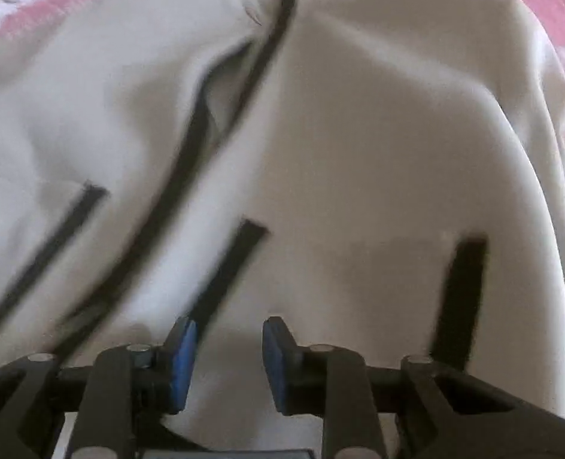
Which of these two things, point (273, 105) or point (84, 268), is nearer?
point (84, 268)

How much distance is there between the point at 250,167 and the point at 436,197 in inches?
4.15

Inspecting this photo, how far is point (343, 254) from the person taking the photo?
191mm

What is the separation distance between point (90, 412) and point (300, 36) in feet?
1.03

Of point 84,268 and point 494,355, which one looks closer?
point 494,355

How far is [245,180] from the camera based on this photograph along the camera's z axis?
0.24 meters

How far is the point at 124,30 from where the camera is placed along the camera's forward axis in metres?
0.33

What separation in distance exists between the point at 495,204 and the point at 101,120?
0.25 meters

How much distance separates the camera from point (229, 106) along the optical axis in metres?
0.28

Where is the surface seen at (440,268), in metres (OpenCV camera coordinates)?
(0.060, 0.014, 0.161)

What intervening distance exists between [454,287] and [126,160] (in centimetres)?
20.1

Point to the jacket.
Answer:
(397,122)

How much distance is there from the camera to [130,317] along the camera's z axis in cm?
17.8

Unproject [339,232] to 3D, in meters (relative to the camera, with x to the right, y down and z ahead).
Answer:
(0.025, 0.001, 0.200)

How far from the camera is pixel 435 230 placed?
0.561 ft

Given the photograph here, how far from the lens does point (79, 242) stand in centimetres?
22.2

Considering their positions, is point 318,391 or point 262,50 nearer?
point 318,391

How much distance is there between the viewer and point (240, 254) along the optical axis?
0.20 metres
